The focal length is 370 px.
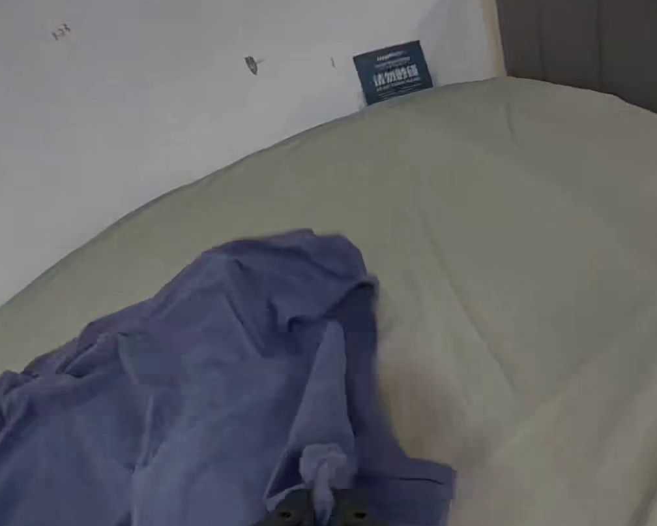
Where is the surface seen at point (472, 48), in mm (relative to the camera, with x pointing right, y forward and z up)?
(358, 819, 563)

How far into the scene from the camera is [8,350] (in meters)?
0.51

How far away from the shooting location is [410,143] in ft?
1.83

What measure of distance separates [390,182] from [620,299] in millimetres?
310

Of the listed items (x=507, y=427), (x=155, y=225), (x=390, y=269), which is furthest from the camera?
(x=155, y=225)

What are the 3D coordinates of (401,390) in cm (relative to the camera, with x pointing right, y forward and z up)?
(5.1, 24.1, -8.7)

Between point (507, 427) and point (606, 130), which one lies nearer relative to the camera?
point (507, 427)

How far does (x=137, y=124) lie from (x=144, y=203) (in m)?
0.19

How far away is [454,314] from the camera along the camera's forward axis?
0.913 ft

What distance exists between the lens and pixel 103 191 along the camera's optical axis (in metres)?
0.77

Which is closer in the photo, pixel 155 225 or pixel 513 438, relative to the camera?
pixel 513 438

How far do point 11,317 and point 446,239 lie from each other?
0.89 meters

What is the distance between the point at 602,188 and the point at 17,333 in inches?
37.63

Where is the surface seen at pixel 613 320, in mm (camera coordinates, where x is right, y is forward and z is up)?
(217, 225, -33)

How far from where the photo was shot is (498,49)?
0.77 meters

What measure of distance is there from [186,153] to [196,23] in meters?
0.29

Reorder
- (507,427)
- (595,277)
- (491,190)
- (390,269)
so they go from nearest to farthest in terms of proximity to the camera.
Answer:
(507,427), (595,277), (390,269), (491,190)

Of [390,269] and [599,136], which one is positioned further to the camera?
[599,136]

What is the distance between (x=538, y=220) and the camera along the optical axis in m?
0.33

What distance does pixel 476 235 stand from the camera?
0.34 m

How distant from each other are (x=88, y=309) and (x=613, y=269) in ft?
2.17

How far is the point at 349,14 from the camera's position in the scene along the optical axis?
72.8cm

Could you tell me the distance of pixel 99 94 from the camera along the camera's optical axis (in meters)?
0.67
